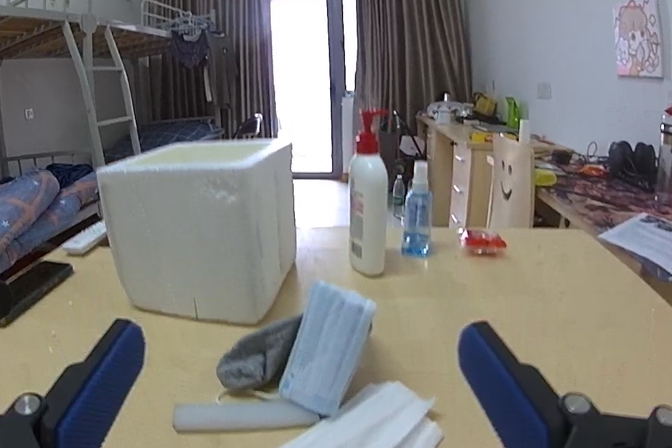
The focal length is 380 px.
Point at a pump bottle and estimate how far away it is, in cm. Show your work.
Position in the image: (368, 214)
Edges: (368, 109), (368, 276)
Size in the image = 276 − 109 = 167 px
Physical size ≈ 20.1 cm
Depth = focal length × physical size / size in the image = 380 × 20.1 / 167 = 45.7 cm
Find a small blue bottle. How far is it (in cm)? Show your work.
Position in the image: (416, 219)
Edges: (416, 162), (416, 256)
Size in the image = 256 − 162 = 94 px
Physical size ≈ 12.9 cm
Depth = focal length × physical size / size in the image = 380 × 12.9 / 94 = 52.1 cm
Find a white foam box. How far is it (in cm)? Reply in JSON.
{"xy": [201, 232], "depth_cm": 34.0}
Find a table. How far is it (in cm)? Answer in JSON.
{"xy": [515, 300], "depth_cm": 37.7}
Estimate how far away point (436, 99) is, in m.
3.402
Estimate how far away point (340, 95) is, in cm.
372.0
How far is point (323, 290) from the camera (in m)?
0.263
